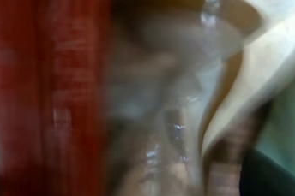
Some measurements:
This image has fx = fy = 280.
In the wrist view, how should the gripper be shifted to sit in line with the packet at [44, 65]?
Left by 0.7in / up by 1.8in.

